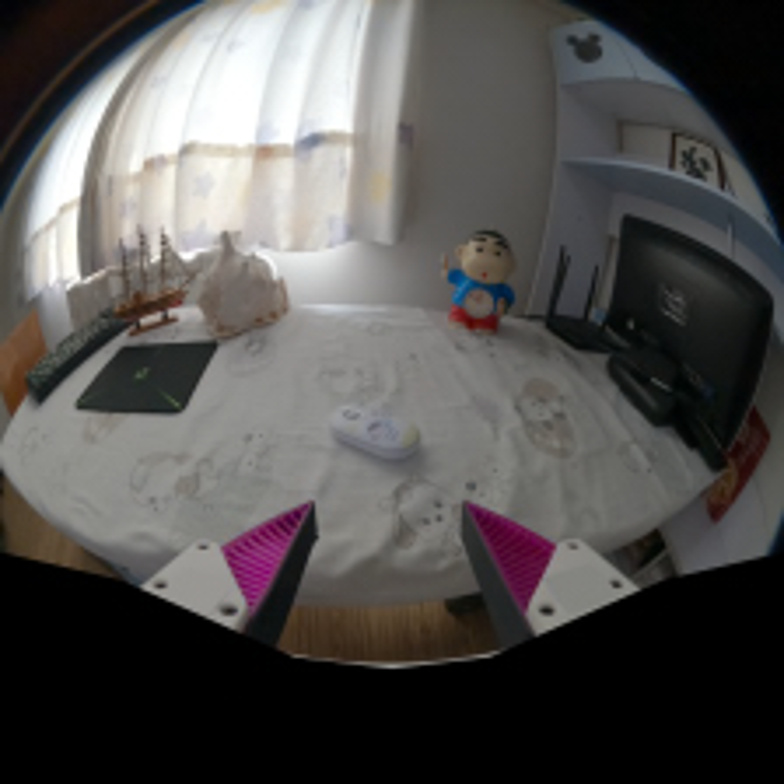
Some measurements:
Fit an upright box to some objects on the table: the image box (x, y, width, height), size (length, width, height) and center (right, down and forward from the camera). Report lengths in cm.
1. white remote control: [329, 406, 91, 52], [9.7, 4.3, 2.5], [-2.0, 4.7, 33.1] cm

